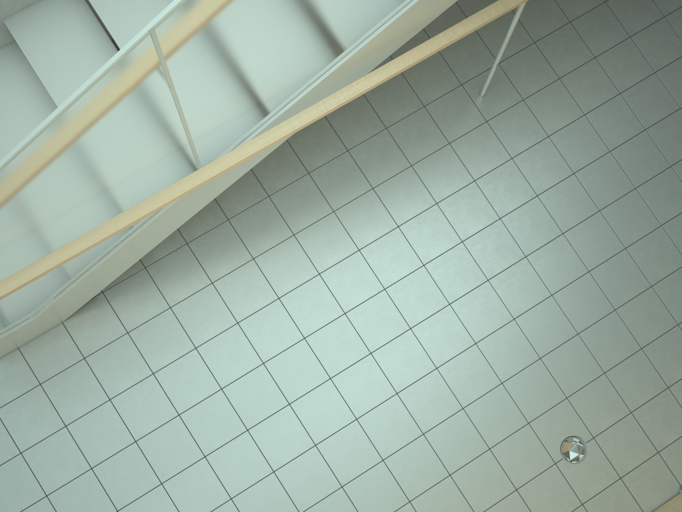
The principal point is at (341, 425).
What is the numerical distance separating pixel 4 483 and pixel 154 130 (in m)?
2.35

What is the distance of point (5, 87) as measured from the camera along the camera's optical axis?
3.51 m

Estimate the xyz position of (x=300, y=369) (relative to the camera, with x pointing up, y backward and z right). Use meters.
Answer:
(0.37, -3.77, -0.27)

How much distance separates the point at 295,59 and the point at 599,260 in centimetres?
244

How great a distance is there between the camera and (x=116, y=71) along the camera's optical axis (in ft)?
7.36

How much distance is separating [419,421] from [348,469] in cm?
58

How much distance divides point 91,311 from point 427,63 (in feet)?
9.61

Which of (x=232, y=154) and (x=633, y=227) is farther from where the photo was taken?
(x=633, y=227)

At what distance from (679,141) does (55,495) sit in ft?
16.3

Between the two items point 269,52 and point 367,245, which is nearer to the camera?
point 269,52

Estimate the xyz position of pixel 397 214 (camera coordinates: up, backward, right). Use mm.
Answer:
(1461, -3917, 390)

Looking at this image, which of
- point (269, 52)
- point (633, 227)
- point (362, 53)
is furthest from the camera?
point (633, 227)

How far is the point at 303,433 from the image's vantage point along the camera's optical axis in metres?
3.73

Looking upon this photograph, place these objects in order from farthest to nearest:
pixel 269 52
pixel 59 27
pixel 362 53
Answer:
1. pixel 59 27
2. pixel 362 53
3. pixel 269 52

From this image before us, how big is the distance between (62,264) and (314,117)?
1.54 m

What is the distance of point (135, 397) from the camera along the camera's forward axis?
3694 mm

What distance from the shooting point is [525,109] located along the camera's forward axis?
405cm

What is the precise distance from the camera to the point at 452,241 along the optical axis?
3.92 m

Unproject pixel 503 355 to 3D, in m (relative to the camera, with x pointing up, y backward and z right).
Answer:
(0.48, -3.86, 1.11)

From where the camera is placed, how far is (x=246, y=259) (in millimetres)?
3824

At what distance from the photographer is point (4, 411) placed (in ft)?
11.9

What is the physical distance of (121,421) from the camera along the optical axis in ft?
12.0

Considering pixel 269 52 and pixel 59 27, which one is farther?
pixel 59 27
